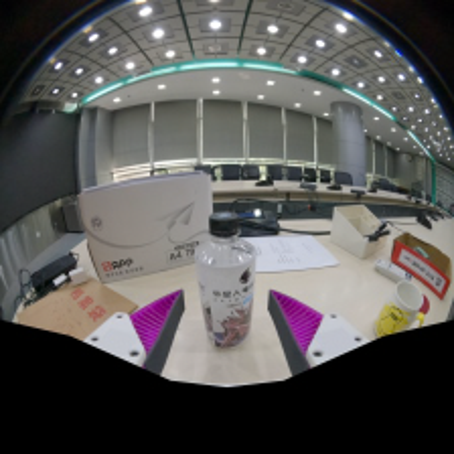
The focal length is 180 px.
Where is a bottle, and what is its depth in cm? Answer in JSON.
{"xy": [223, 264], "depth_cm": 16.5}
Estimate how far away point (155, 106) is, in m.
3.87
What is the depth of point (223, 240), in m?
0.17
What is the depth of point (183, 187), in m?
0.37
